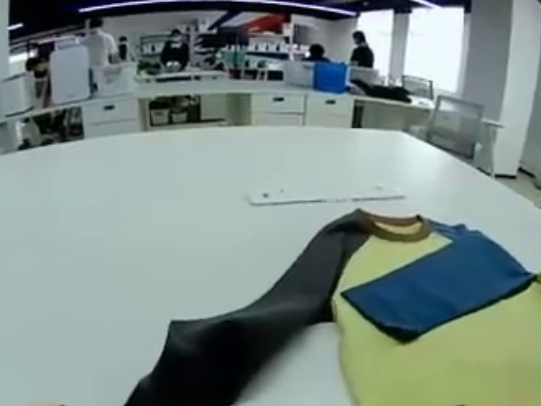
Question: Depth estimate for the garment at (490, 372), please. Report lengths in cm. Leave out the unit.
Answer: 25.5

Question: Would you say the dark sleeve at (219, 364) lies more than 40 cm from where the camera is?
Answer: no

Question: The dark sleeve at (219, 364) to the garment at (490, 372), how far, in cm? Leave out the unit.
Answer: 25.6

